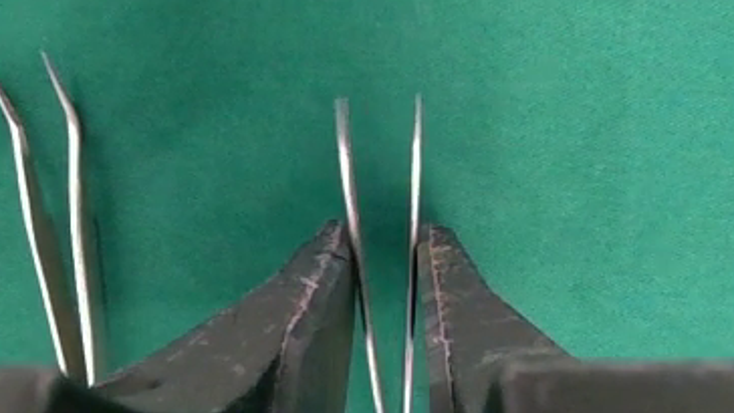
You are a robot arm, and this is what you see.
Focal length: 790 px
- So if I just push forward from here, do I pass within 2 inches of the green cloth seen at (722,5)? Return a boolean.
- False
